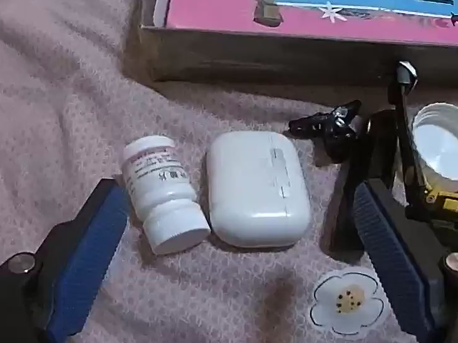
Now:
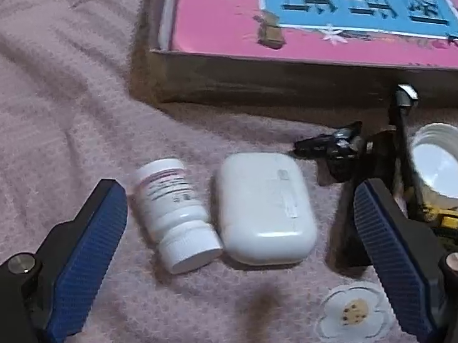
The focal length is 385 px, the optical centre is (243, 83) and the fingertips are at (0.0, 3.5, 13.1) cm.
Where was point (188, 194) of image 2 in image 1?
[176, 171]
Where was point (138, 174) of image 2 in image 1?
[126, 151]
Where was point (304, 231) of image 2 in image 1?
[297, 213]
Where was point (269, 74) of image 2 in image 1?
[264, 51]
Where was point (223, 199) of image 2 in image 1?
[213, 178]
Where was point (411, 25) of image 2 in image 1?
[414, 4]
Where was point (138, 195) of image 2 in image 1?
[126, 173]
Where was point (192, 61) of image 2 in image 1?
[185, 37]
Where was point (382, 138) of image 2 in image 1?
[381, 118]
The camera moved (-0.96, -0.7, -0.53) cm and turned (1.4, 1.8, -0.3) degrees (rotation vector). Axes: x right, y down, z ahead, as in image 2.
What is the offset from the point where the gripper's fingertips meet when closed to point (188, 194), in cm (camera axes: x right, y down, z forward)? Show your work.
Match in image 1: (176, 171)
Lens distortion: small
Corrected for the turn = (176, 171) rotated by (-1.4, -1.8, 0.3) degrees = (163, 181)
Shift in x = 163 - 188 = -25 px
Pixels from centre = 163 - 243 = -80 px
Depth = (focal length × move right - pixels from centre × move ahead) / shift = (385 × (-0.96) - (-80) × (-0.53)) / (-25) = (-369.6 - 42.4) / (-25) = -412 / (-25) = 16.5 cm
Right of the camera = (x - centre x) × depth / focal length = (188 - 243) × 16.5 / 385 = -2.4 cm
Down from the camera = (y - centre y) × depth / focal length = (194 - 83) × 16.5 / 385 = 4.8 cm
Offset = (right, down, depth) - fingertips = (-2.4, 4.8, 16.5) - (0.0, 3.5, 13.1) = (-2.4, 1.3, 3.4) cm
Is that point where the fingertips would close? no
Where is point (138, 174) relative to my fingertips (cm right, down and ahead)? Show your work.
Match in image 1: (126, 151)
Lens distortion: small
Corrected for the turn = (126, 151) rotated by (-1.4, -1.8, 0.3) degrees = (112, 161)
Shift in x = 112 - 138 = -26 px
Pixels from centre = 112 - 243 = -131 px
Depth = (focal length × move right - pixels from centre × move ahead) / shift = (385 × (-0.96) - (-131) × (-0.53)) / (-26) = (-369.6 - 69.43) / (-26) = -439.03 / (-26) = 16.9 cm
Right of the camera ≈ -4.8 cm
Down from the camera ≈ 4.2 cm
Offset = (right, down, depth) - fingertips = (-4.8, 4.2, 16.9) - (0.0, 3.5, 13.1) = (-4.8, 0.7, 3.8) cm
Is that point where the fingertips would close? no
